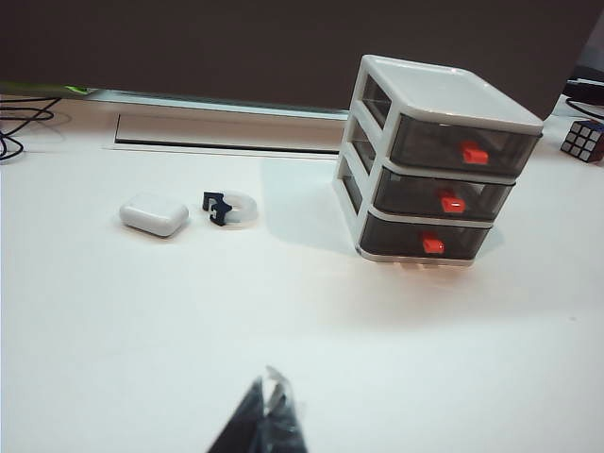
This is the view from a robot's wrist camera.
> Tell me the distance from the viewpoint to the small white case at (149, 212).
0.393 m.
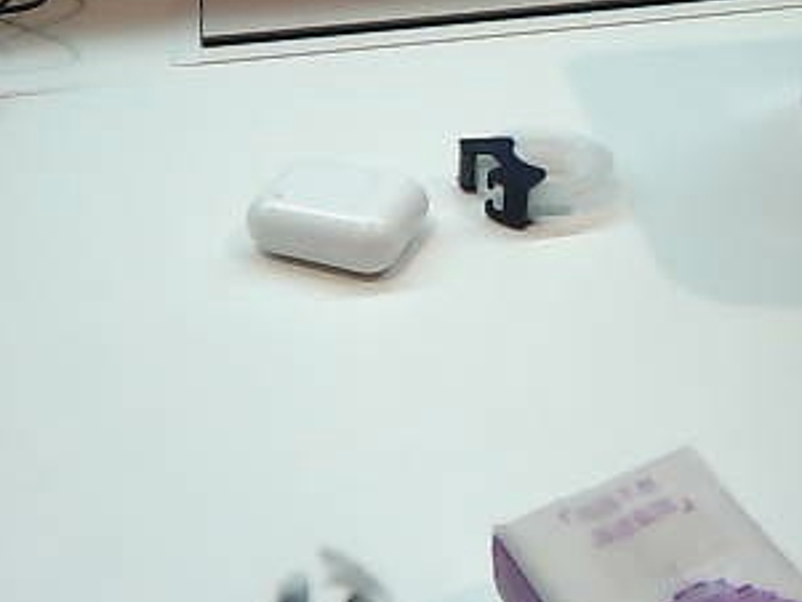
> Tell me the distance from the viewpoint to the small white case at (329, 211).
0.394 m.
